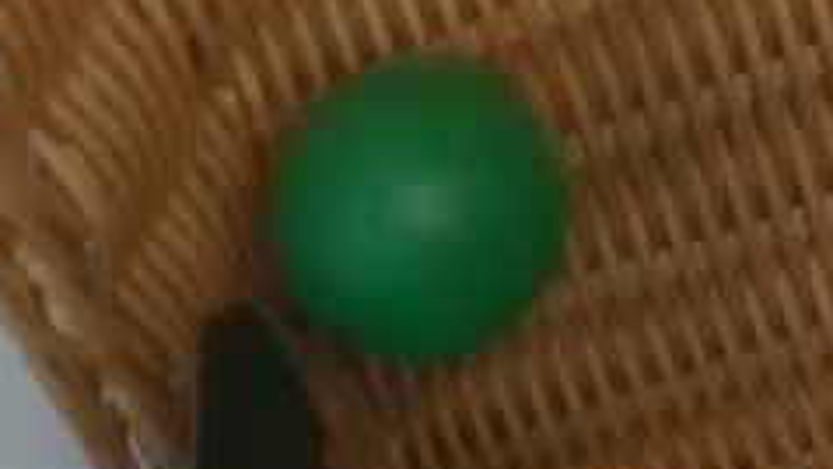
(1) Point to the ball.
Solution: (418, 208)
